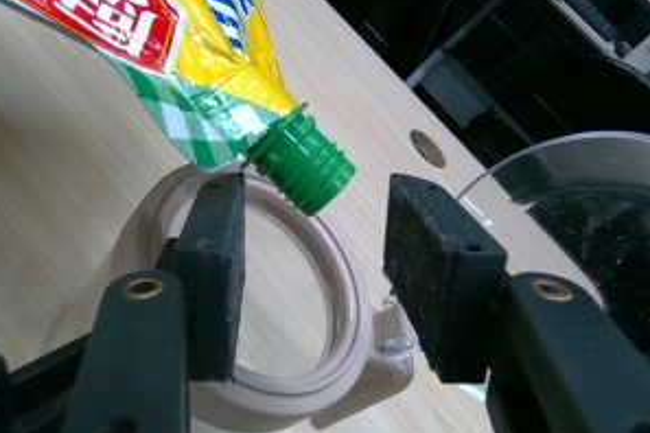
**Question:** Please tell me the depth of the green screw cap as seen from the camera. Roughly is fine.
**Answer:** roughly 10 cm

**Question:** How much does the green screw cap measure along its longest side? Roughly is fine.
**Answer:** roughly 2 cm

